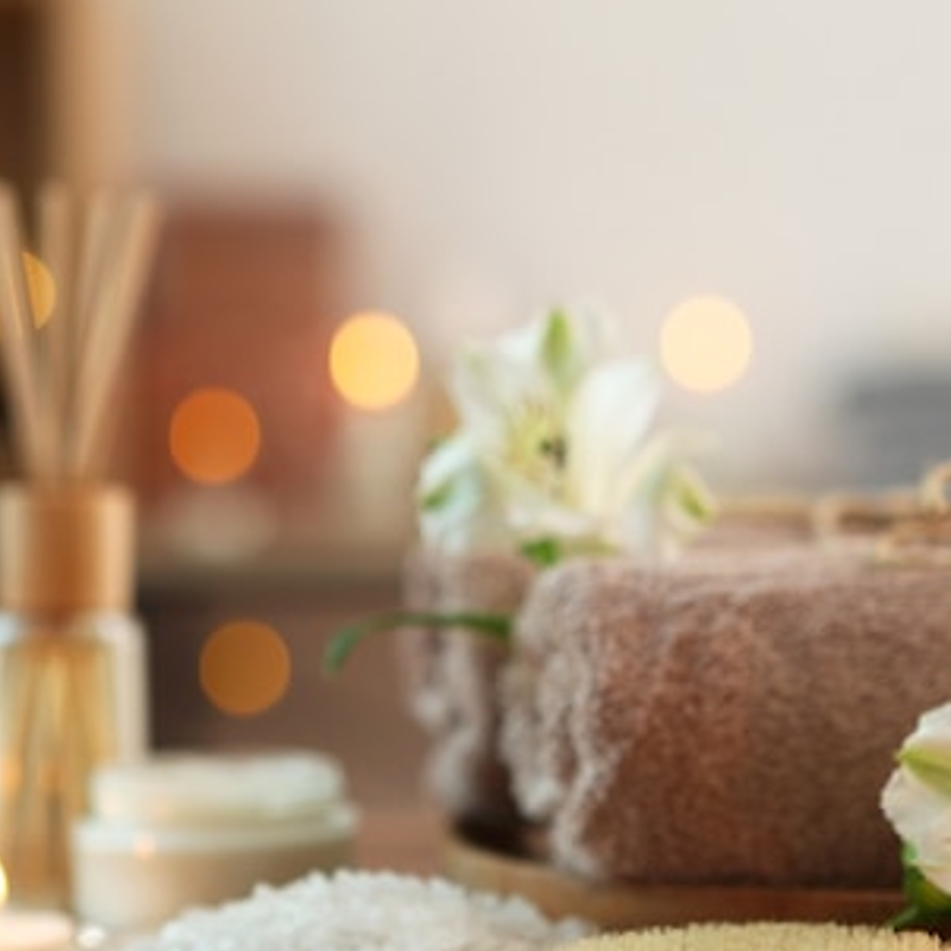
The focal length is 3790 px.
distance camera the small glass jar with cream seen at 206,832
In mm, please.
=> approx. 783 millimeters
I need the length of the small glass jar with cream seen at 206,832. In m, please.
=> approx. 0.06 meters
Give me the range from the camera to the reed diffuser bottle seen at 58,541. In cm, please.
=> approx. 82 centimeters
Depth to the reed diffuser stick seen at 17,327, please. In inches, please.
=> approx. 32 inches
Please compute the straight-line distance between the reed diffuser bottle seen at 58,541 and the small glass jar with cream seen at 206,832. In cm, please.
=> approx. 8 centimeters
